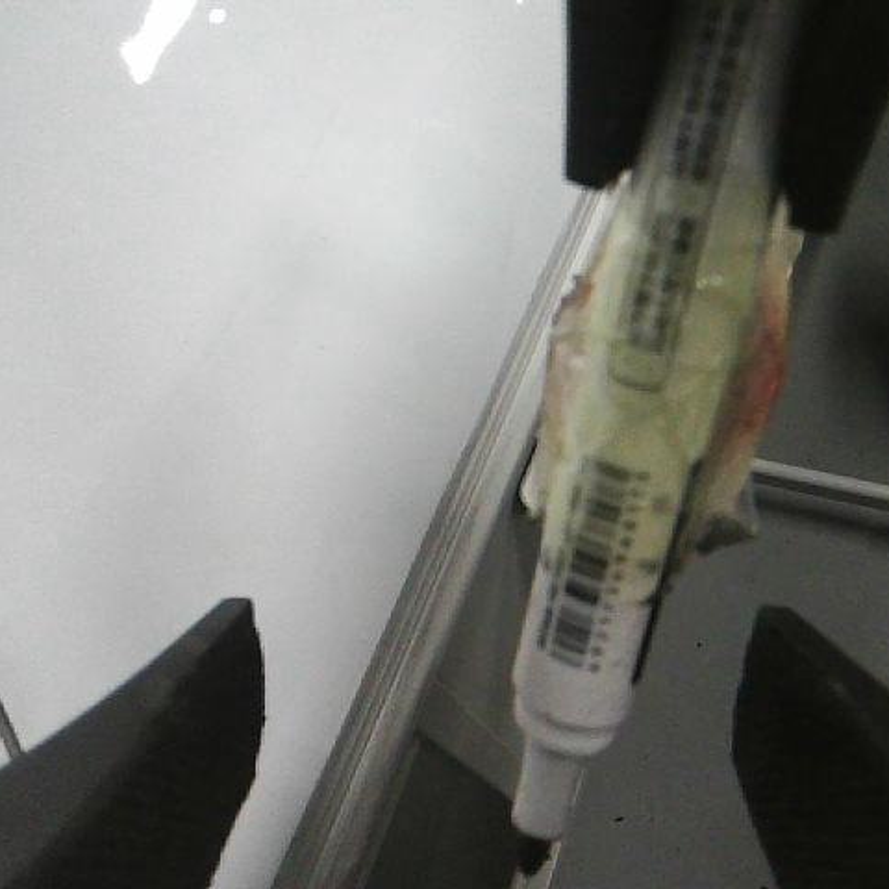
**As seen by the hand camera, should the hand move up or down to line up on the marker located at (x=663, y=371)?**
up

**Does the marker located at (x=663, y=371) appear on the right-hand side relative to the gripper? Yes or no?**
yes

